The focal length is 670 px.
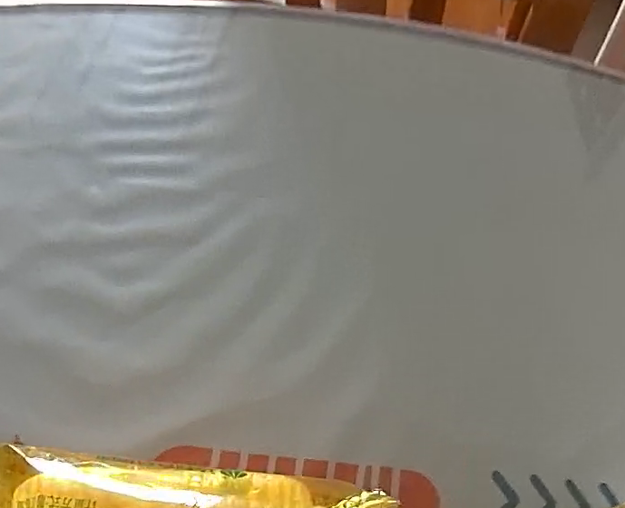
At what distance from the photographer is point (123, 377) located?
0.221 m

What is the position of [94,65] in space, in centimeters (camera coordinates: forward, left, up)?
(30.4, 9.8, 9.2)

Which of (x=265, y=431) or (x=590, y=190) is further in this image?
(x=590, y=190)

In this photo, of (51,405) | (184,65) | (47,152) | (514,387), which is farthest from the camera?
(184,65)

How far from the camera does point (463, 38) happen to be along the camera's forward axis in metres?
0.341

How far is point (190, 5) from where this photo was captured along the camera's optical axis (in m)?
0.335

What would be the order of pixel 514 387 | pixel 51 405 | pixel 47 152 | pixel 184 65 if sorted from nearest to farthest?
pixel 51 405
pixel 514 387
pixel 47 152
pixel 184 65

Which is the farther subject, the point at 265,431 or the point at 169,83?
the point at 169,83

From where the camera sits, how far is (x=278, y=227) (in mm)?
261

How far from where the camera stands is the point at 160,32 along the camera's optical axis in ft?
1.052

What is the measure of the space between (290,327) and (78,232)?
0.294 feet

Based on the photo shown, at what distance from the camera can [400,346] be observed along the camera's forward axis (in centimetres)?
23.9

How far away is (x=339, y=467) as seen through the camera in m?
0.213

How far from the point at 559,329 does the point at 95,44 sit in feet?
0.803

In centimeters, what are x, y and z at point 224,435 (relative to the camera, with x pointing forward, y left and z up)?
(21.4, 2.8, -5.9)

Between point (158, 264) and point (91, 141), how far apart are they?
7.1 centimetres

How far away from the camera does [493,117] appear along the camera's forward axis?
31.0 centimetres

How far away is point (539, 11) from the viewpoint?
19.10 inches

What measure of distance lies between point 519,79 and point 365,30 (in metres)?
0.080

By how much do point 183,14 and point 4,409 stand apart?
218 mm

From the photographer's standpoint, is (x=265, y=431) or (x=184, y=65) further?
(x=184, y=65)

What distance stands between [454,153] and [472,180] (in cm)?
1.6

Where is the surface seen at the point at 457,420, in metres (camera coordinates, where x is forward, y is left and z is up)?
(0.226, -0.051, -0.055)
